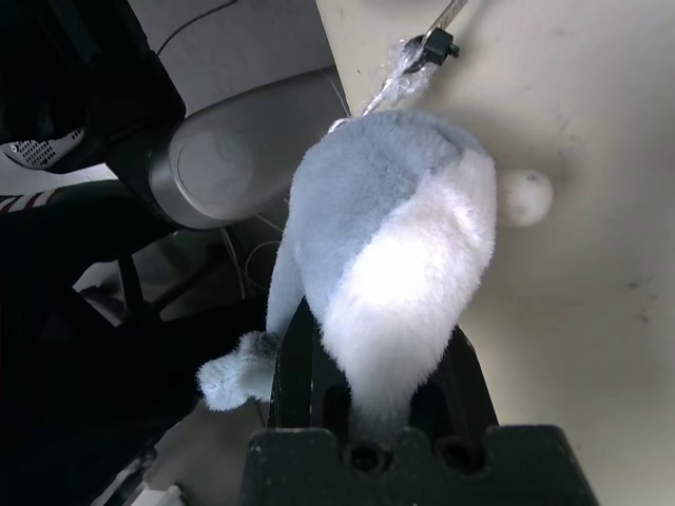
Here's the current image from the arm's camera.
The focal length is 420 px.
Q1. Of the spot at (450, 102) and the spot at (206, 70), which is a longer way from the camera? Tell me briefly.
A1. The spot at (206, 70), by depth.

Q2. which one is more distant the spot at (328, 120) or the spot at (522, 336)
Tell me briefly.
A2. I'd go with the spot at (328, 120).

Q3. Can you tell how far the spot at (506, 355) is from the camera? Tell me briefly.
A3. I'd estimate 0.155 meters.

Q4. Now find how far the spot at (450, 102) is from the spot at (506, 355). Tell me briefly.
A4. My estimate is 0.093 meters.

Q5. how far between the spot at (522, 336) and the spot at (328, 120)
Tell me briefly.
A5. About 0.242 meters.

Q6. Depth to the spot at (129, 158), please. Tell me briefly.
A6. 0.349 meters.

